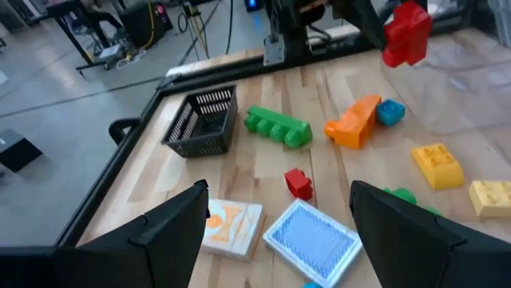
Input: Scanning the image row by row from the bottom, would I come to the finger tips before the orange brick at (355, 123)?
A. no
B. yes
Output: B. yes
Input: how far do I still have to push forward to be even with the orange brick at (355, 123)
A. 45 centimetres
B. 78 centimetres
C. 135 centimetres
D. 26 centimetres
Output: D. 26 centimetres
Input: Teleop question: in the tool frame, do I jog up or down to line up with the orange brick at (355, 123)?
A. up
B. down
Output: B. down
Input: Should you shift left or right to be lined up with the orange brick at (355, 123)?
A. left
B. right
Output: B. right
